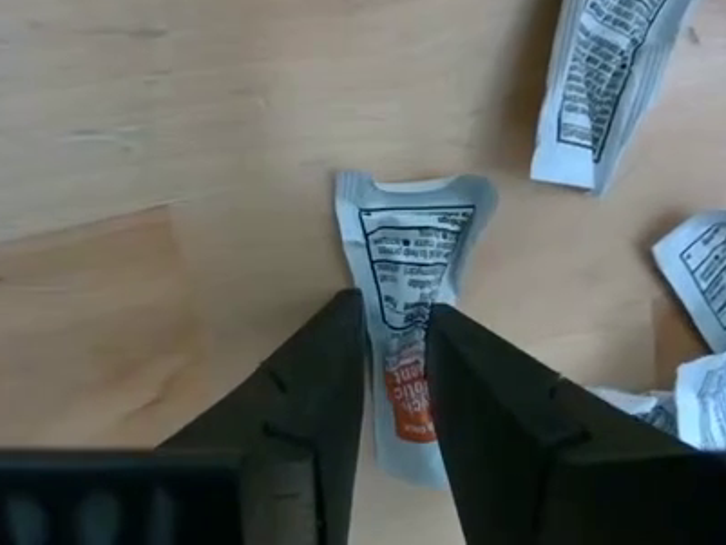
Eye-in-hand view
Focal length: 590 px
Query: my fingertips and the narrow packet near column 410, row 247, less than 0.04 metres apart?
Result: Yep.
